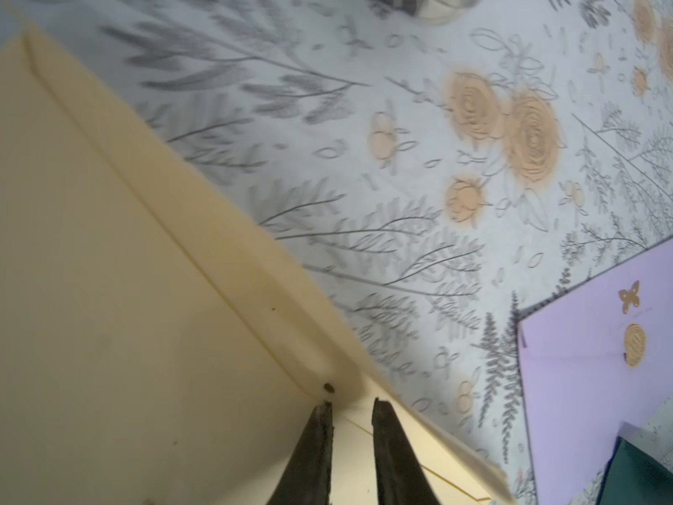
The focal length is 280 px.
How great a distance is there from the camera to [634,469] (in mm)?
172

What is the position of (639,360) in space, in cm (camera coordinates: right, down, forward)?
(20.4, 6.8, 18.1)

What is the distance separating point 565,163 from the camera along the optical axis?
0.484ft

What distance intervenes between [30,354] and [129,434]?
29 millimetres

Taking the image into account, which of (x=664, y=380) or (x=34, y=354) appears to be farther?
(x=664, y=380)

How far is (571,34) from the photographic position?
148 mm

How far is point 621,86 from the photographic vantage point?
16.7cm

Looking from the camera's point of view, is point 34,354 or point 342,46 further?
point 342,46

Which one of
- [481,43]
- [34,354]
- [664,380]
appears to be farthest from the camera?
[664,380]

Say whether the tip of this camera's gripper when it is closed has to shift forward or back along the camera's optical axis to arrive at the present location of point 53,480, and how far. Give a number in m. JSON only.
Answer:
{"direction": "back", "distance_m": 0.025}

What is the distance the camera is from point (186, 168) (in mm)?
82

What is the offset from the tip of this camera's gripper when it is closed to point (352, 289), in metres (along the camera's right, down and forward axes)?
(0.002, -0.039, 0.007)

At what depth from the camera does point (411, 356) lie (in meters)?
0.11

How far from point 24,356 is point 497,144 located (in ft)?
0.56

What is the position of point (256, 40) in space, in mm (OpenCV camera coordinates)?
(-24, -61, 89)

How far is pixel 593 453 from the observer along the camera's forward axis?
16.3 cm

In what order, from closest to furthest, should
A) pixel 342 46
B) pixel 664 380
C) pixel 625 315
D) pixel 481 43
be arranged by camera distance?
1. pixel 342 46
2. pixel 481 43
3. pixel 625 315
4. pixel 664 380

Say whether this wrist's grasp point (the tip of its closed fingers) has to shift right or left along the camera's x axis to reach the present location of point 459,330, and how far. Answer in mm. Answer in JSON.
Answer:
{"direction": "right", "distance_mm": 49}

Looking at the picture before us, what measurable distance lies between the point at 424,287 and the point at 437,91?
75mm

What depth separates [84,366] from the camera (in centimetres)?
7.1

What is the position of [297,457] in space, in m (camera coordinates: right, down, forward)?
(-0.009, 0.047, 0.070)

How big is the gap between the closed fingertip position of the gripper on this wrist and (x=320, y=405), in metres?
0.01

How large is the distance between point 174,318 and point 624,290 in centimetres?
24.5

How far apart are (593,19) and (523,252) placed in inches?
5.33

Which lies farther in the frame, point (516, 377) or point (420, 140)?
point (516, 377)

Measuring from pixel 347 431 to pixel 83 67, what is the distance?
0.13 m

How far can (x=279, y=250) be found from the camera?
3.63 inches
